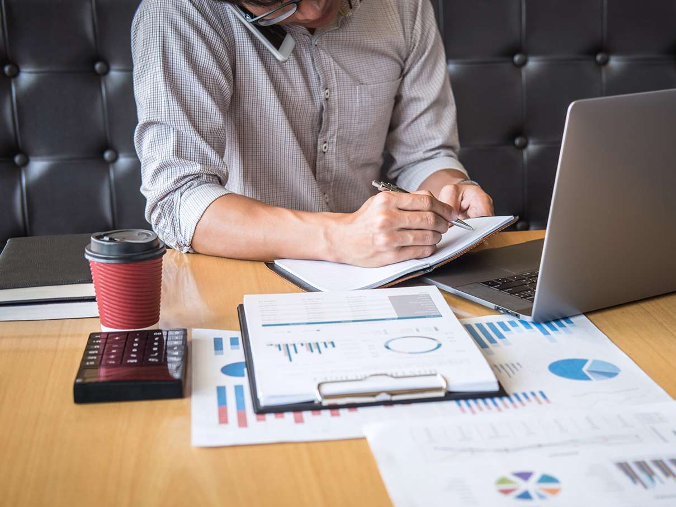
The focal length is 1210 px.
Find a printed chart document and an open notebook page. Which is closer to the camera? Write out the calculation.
Printed chart document: pixel (518, 379), depth ≈ 106.6 cm
Open notebook page: pixel (392, 271), depth ≈ 131.9 cm
Compare the depths: 106.6 < 131.9
Answer: printed chart document
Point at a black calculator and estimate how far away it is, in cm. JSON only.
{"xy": [132, 366], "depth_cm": 104.7}
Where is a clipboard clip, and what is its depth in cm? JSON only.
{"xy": [380, 388], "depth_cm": 101.4}
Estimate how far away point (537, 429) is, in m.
0.967
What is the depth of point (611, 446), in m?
0.943
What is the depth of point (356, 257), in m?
1.356
